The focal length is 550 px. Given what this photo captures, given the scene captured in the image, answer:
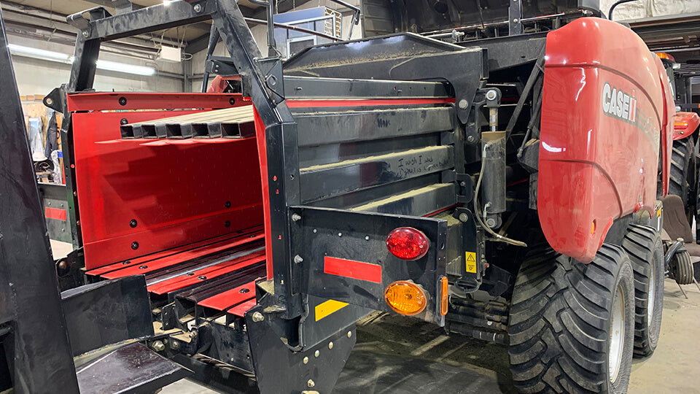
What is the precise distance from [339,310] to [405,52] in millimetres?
1496

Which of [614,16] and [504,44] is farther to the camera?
[614,16]

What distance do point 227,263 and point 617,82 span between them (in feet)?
7.30

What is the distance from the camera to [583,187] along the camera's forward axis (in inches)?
96.9

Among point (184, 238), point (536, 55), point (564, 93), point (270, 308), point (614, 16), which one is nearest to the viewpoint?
point (270, 308)

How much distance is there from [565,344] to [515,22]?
6.32ft

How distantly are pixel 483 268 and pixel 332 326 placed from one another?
1048mm

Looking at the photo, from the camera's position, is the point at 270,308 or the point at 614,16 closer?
the point at 270,308

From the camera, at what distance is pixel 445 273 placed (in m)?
1.79

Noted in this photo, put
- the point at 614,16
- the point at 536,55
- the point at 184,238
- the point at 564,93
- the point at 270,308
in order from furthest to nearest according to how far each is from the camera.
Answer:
the point at 614,16 > the point at 184,238 > the point at 536,55 > the point at 564,93 > the point at 270,308

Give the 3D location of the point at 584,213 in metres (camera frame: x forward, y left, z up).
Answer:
(2.48, -1.05, -0.07)

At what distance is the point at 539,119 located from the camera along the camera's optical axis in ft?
8.66

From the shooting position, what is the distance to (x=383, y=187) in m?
2.36

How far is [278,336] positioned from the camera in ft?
6.73

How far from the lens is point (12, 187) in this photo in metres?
1.16

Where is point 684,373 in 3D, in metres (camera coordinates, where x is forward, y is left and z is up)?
(3.67, -2.22, -1.17)

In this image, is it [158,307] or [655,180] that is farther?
[655,180]

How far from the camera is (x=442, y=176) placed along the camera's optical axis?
9.29ft

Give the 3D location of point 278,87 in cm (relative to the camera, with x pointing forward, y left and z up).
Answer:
(189, 24, 37)

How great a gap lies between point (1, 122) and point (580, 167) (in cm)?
218

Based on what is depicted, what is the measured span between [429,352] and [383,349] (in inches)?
13.3

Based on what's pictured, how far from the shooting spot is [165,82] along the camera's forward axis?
1948 centimetres

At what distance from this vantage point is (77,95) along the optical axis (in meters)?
2.89
